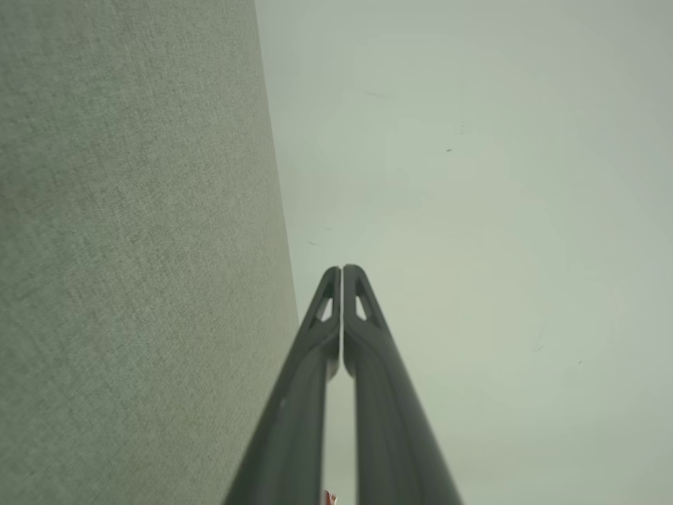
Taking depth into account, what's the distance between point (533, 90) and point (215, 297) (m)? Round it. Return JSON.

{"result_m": 0.49}

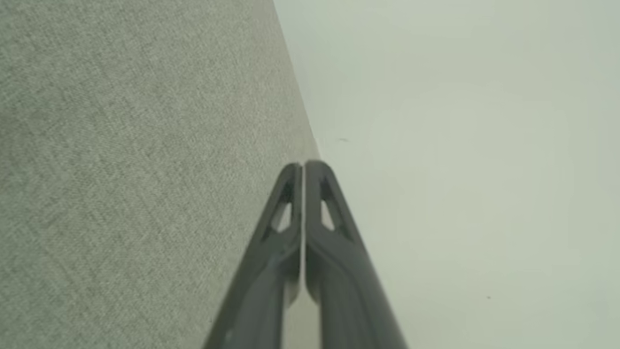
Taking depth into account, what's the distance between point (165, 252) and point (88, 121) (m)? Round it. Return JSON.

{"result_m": 0.08}

